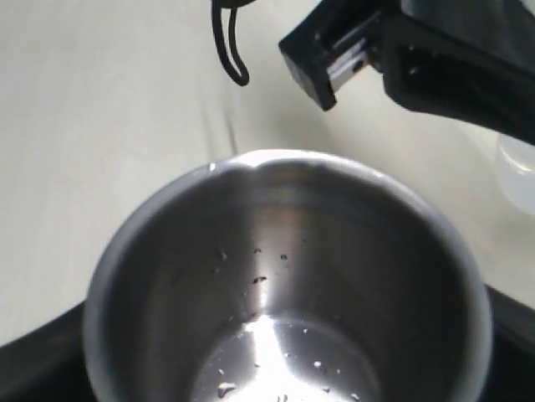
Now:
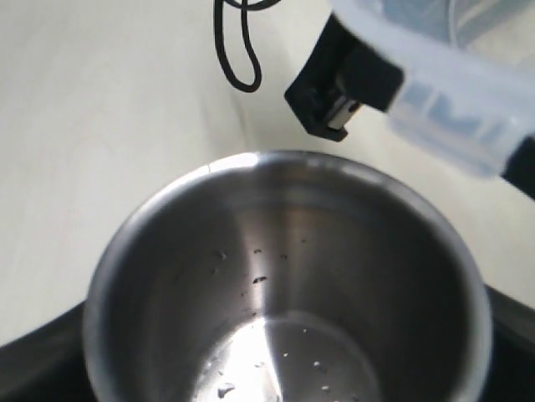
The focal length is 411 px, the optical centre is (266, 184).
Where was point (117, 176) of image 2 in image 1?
[148, 179]
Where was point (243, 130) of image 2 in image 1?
[256, 124]
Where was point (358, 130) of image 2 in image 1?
[361, 114]
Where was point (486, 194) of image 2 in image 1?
[485, 163]
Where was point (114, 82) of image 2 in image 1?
[131, 91]
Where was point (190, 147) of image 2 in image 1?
[209, 146]
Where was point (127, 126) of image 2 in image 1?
[149, 131]
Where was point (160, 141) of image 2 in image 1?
[181, 142]
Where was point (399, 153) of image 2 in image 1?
[401, 132]
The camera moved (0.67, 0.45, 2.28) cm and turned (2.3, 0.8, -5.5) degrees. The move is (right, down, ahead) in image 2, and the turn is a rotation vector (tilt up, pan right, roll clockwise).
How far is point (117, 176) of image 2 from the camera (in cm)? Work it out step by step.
Match in image 1: (148, 179)
Lens distortion: small
Corrected for the turn = (148, 179) rotated by (-2.3, -0.8, 5.5) degrees = (142, 184)
Shift in x = 142 − 117 = 25 px
Pixels from centre = 142 − 266 = -124 px
Depth = (focal length × move right − pixels from centre × move ahead) ÷ shift = (411 × 0.67 − (-124) × 2.28) ÷ 25 = (275.37 − (-282.72)) ÷ 25 = 558.09 ÷ 25 = 22.3 cm
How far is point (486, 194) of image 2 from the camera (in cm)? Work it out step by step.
Match in image 1: (485, 163)
Lens distortion: small
Corrected for the turn = (485, 163) rotated by (-2.3, -0.8, 5.5) degrees = (478, 200)
Shift in x = 478 − 486 = -8 px, too small to triangulate
Depth by eye ≈ 23.9 cm
